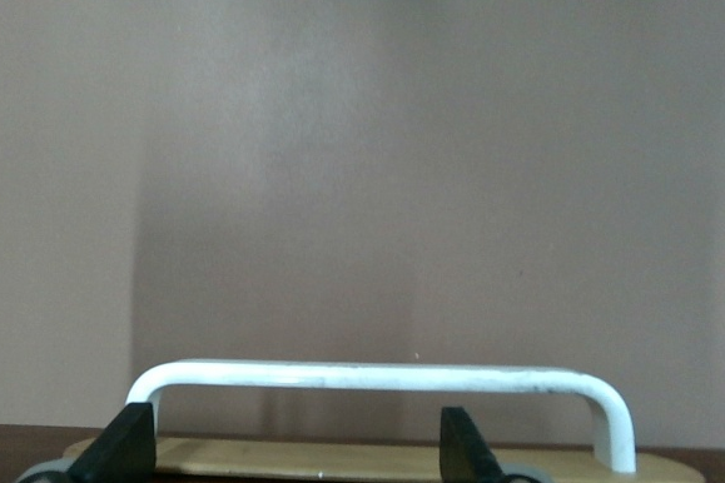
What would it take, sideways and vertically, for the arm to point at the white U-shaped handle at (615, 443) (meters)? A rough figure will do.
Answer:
right by 0.11 m, down by 0.00 m
